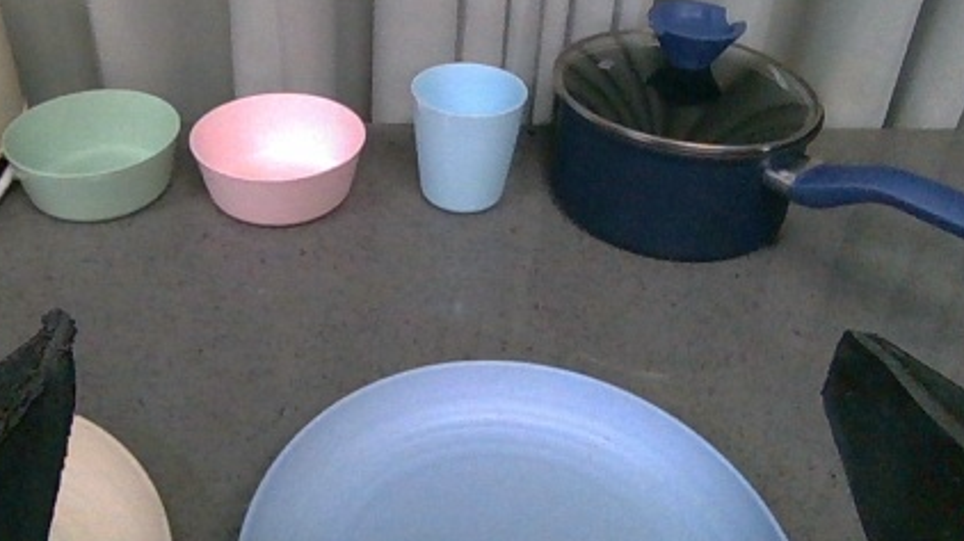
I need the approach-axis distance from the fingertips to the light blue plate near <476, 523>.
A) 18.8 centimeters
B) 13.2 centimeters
A) 18.8 centimeters
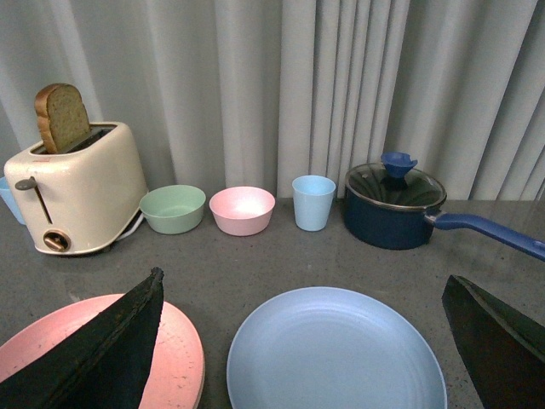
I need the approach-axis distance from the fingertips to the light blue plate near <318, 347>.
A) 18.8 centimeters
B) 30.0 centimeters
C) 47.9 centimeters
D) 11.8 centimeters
A) 18.8 centimeters
